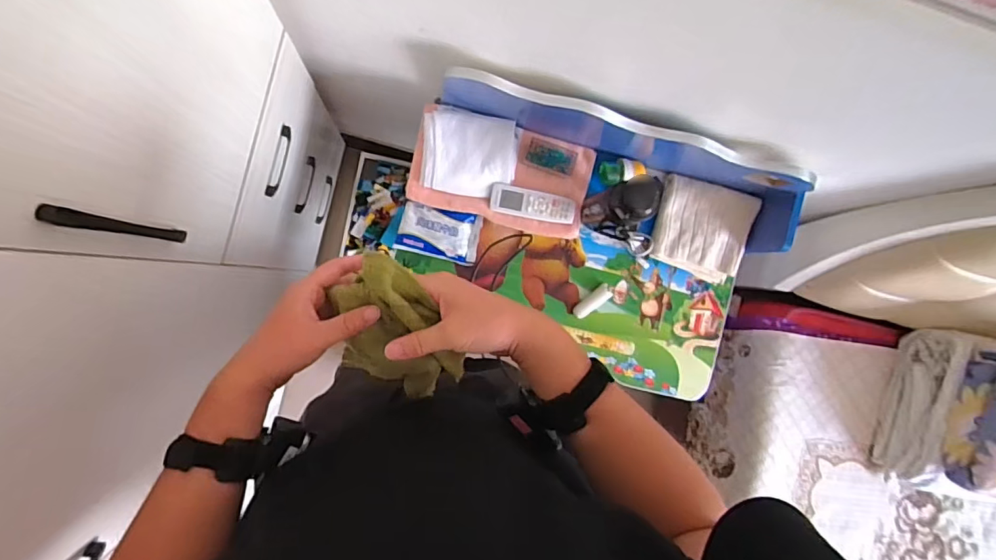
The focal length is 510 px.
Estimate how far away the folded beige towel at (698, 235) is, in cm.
99.5
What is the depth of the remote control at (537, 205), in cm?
94.8
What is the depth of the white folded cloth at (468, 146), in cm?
91.8
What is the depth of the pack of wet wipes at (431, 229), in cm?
94.9
